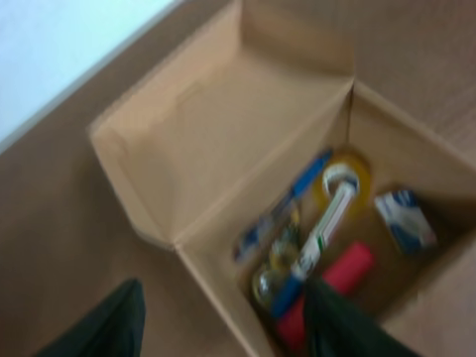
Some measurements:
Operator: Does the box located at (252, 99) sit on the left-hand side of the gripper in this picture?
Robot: no
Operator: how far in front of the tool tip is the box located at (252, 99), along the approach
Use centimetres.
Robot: around 21.7 centimetres
